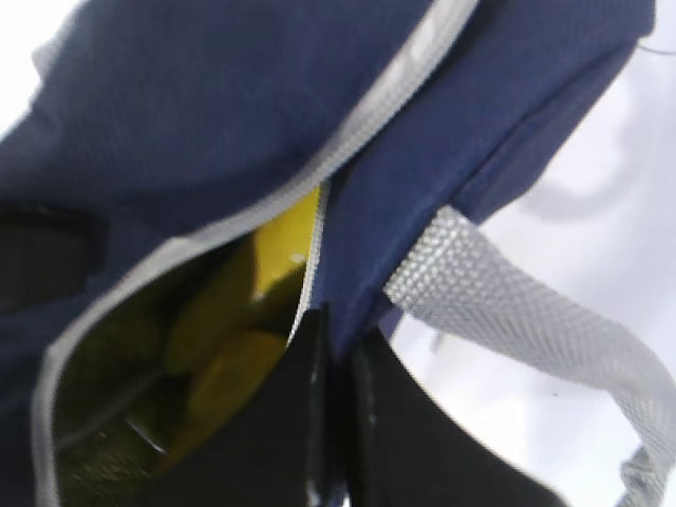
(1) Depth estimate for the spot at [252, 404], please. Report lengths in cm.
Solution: 8.0 cm.
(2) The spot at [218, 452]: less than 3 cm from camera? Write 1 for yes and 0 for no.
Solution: 0
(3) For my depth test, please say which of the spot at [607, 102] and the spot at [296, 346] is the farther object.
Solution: The spot at [607, 102].
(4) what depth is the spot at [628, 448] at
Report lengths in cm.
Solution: 32.4 cm.
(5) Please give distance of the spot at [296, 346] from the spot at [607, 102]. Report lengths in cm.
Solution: 31.3 cm.
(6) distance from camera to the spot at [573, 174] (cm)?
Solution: 33.6 cm.
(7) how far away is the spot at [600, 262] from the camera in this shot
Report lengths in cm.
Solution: 33.1 cm.
